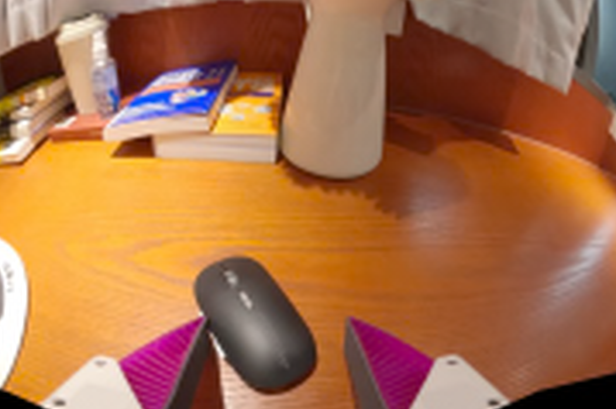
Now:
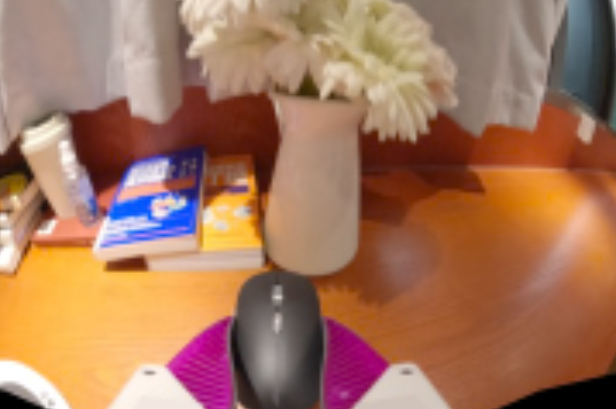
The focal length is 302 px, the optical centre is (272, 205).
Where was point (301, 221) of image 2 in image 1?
[320, 107]
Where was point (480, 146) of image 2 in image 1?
[514, 109]
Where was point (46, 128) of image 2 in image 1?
[84, 23]
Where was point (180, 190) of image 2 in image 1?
[203, 86]
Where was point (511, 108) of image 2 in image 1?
[543, 64]
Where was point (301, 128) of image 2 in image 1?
[325, 6]
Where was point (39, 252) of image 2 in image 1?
[53, 146]
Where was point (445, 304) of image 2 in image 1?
[472, 234]
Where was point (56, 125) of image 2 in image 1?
[95, 21]
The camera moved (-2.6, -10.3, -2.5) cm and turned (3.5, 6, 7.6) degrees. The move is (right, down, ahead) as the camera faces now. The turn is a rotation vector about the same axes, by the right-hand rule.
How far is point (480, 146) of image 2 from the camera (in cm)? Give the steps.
Same point in image 1: (514, 109)
Lens distortion: too large to triangulate
Depth by eye ≈ 54.6 cm
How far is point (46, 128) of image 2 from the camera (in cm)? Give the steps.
Same point in image 1: (84, 23)
Lens distortion: too large to triangulate
Depth by eye ≈ 31.9 cm
